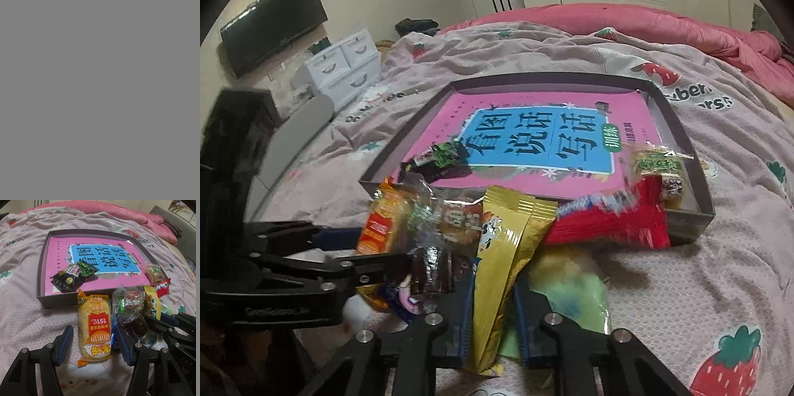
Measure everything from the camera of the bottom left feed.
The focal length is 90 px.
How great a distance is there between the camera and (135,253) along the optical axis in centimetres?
26.5

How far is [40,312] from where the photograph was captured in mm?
119

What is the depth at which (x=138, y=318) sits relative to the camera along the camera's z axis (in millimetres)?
114

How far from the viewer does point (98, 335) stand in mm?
98

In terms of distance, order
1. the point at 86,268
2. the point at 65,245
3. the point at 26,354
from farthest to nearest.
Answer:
the point at 65,245 → the point at 86,268 → the point at 26,354

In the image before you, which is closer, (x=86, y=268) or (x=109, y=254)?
(x=86, y=268)

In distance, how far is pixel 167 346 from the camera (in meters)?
0.134

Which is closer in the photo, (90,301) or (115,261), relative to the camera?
(90,301)

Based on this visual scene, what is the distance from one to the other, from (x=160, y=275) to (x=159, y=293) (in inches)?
3.07

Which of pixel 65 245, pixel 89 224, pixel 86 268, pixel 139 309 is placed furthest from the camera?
pixel 89 224

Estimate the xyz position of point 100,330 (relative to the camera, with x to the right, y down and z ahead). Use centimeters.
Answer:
(0.3, 3.7, 9.9)

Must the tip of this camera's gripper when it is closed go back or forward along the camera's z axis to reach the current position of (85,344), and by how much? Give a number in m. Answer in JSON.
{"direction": "back", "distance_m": 0.034}

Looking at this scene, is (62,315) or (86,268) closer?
(62,315)

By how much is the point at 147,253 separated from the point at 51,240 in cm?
29.9

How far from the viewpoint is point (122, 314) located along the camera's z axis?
0.390 ft

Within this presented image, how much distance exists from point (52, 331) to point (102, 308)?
0.244ft

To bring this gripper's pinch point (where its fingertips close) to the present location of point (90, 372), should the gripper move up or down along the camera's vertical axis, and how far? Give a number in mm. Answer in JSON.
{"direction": "down", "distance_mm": 59}

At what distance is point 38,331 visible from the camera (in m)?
0.102

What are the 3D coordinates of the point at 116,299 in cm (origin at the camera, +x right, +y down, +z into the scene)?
(2.5, 0.1, 12.2)

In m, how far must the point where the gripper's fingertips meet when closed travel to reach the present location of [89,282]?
0.079

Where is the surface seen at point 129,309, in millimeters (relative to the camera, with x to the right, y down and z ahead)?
(42, 15, 117)

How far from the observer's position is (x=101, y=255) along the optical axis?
0.700 feet

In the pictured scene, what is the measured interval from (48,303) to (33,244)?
8.05 inches

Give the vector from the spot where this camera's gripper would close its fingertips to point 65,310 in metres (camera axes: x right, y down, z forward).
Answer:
(-0.045, -0.024, 0.003)

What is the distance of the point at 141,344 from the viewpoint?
0.240 feet

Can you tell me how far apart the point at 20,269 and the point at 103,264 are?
0.626 ft

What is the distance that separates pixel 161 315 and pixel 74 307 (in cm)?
14.1
